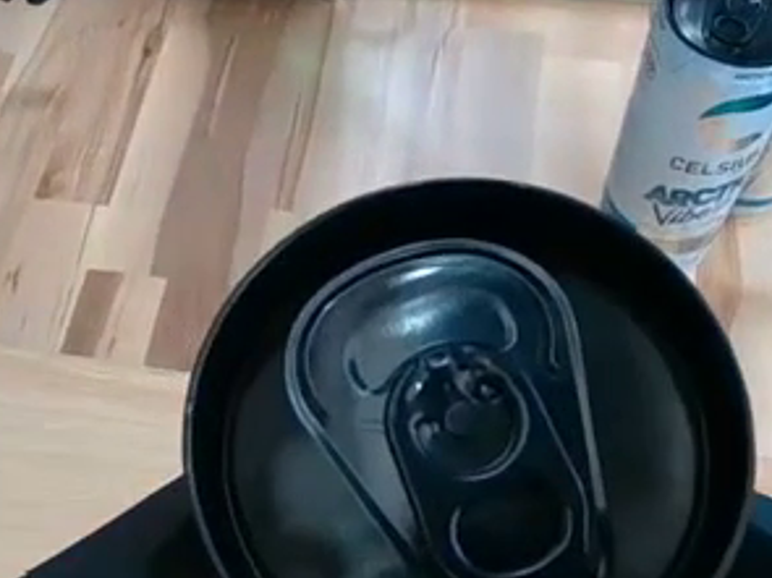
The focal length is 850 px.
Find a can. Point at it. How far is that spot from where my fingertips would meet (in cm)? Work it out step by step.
Where the fingertips would meet: at (479, 503), depth: about 10.9 cm
Can: at (736, 9), depth: about 29.4 cm
Forward = object depth - fingertip depth = 29.4 - 10.9 = 18.5 cm
Right of the fingertips: about 10.8 cm
Down from the fingertips: about -14.0 cm
Straight-line distance = sqrt(forward^2 + right^2 + down^2) = sqrt(18.5^2 + 10.8^2 + (-14.0)^2) = 25.6 cm
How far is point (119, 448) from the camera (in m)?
0.25
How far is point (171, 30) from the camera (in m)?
0.51
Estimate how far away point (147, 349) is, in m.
0.42
